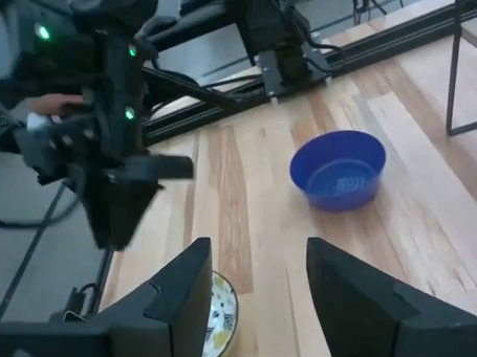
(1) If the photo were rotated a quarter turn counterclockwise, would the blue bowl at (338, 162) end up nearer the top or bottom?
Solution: Top.
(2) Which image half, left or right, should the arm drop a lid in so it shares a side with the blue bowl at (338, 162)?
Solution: Right.
